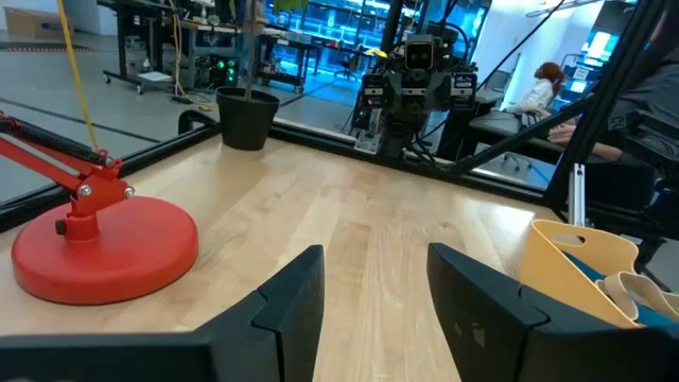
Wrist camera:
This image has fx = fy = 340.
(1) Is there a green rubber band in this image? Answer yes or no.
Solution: no
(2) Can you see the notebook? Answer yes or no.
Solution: no
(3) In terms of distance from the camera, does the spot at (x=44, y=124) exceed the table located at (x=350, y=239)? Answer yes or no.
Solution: yes
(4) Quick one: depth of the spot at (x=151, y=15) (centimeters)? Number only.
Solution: 392.2
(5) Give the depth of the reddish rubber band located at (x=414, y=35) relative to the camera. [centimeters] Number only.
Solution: not in the image
